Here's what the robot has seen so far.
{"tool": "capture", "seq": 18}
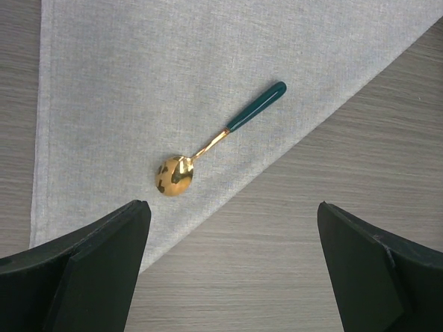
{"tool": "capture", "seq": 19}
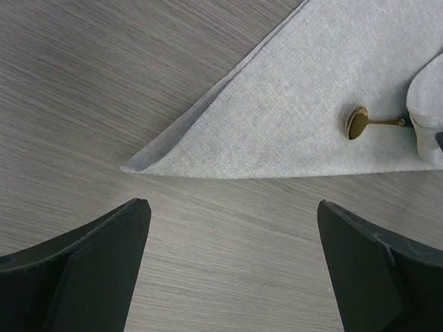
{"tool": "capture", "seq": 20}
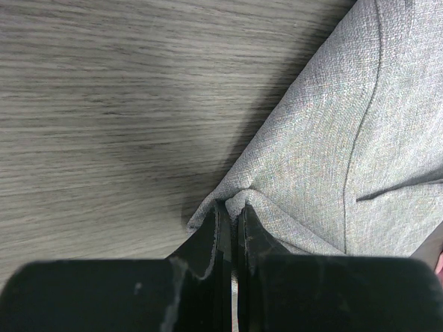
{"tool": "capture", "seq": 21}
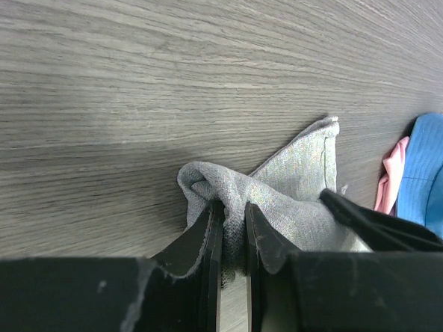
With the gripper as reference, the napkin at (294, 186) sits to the right.
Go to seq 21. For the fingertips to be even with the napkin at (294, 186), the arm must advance 53 mm.
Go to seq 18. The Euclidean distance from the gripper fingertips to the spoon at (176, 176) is 171 mm.
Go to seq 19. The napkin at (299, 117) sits 205 mm from the gripper's fingertips.
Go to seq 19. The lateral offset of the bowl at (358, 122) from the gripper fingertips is 145 mm right.
